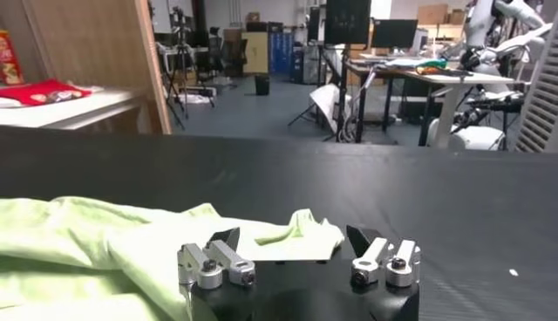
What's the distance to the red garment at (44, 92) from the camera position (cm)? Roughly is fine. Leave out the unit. 91
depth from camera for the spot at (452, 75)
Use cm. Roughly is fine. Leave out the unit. 133
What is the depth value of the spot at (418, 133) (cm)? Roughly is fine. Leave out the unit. 312
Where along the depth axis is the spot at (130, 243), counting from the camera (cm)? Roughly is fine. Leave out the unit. 22
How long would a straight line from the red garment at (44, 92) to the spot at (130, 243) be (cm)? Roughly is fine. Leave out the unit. 98
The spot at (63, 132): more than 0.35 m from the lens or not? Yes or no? Yes
